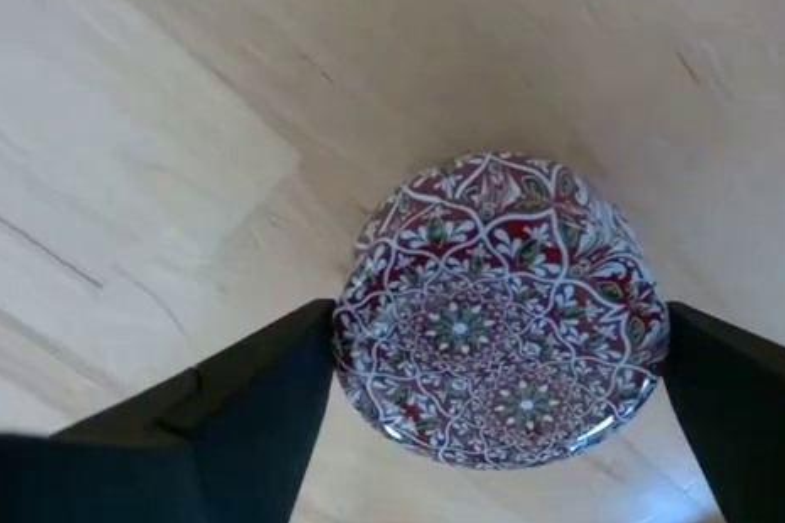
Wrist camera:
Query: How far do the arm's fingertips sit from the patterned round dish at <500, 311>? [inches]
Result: 0.7
